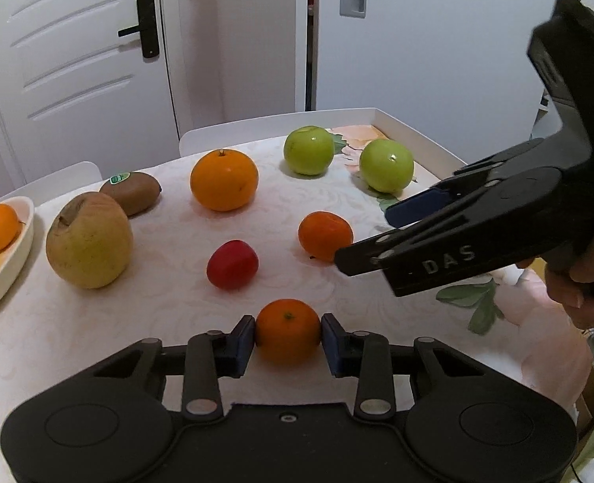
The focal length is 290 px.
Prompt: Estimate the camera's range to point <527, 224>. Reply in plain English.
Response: Depth: 7.5 centimetres.

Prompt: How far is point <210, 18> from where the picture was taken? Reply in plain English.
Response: Roughly 83.8 centimetres from the viewpoint.

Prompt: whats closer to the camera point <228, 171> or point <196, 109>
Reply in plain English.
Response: The nearer one is point <228, 171>.

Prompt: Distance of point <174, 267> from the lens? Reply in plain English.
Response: Estimated at 20.9 centimetres.

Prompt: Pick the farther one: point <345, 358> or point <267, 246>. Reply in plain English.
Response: Point <267, 246> is the more distant one.

